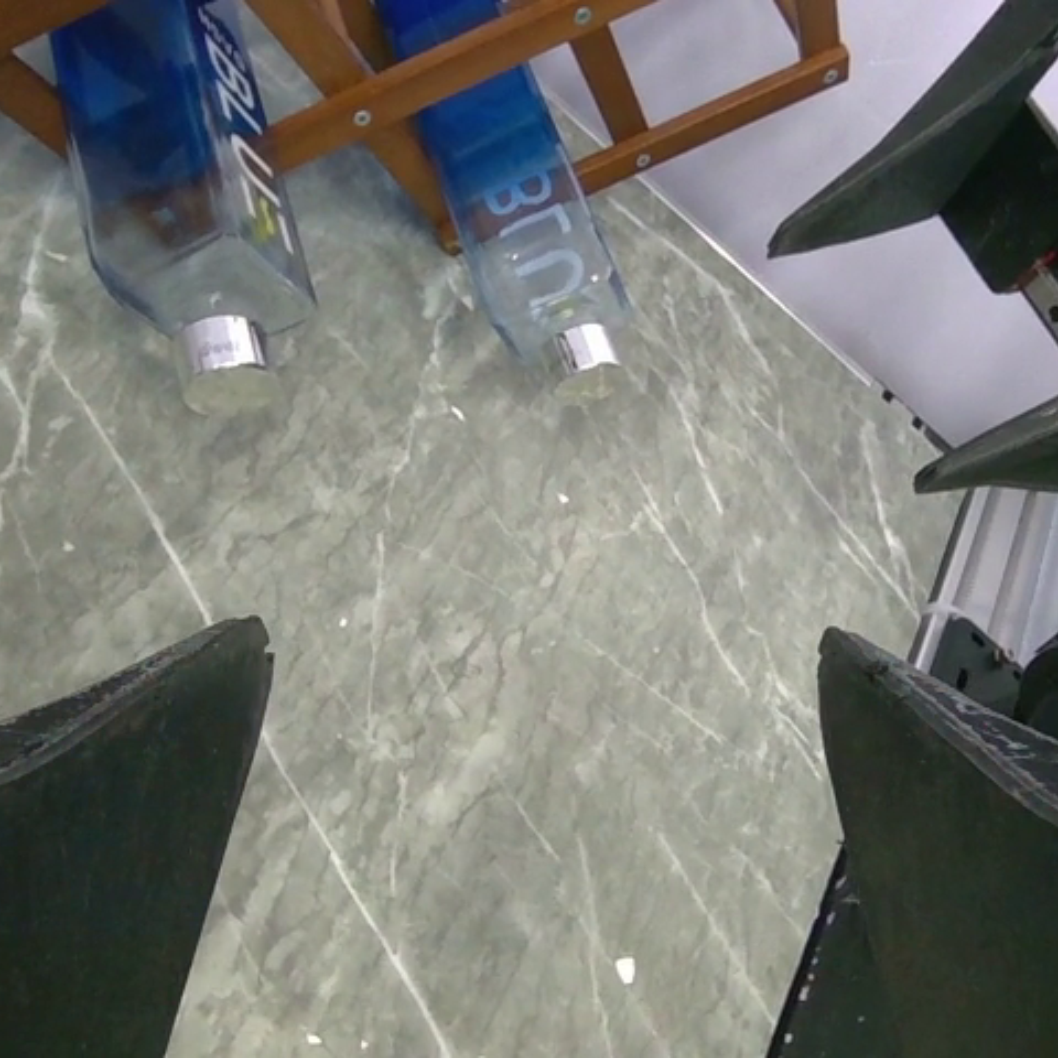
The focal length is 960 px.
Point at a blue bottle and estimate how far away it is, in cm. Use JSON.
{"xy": [195, 252], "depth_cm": 32.6}
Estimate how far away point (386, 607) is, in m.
0.41
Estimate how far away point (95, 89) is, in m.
0.36
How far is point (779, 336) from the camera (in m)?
0.63
